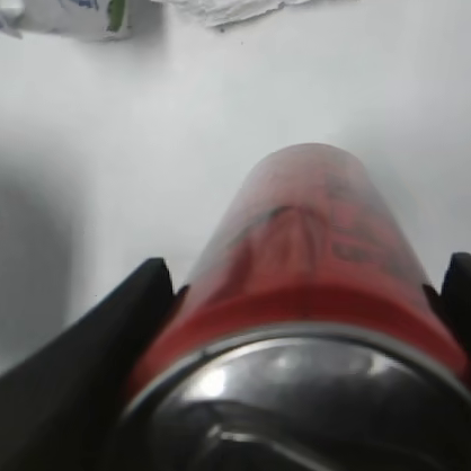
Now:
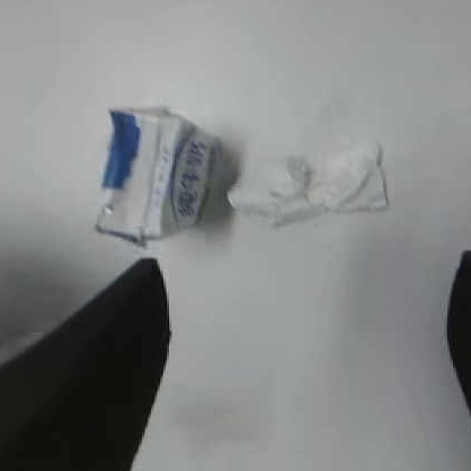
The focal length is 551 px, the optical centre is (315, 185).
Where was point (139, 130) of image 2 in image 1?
out of view
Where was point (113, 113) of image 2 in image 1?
out of view
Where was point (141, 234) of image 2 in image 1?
out of view
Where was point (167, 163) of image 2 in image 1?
out of view
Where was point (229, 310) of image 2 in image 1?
[174, 139]
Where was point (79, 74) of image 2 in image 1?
out of view
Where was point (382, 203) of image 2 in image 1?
out of view
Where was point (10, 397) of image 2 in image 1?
on the gripper
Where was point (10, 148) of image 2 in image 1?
out of view
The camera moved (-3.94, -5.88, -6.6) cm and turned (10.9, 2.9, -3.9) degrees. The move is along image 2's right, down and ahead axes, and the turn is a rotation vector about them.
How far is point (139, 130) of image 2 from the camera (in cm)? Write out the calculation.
Same point in image 1: out of view, so can't triangulate
Depth by eye ~ 27.8 cm
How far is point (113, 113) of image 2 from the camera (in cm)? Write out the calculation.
Same point in image 1: out of view, so can't triangulate
Depth by eye ~ 27.8 cm
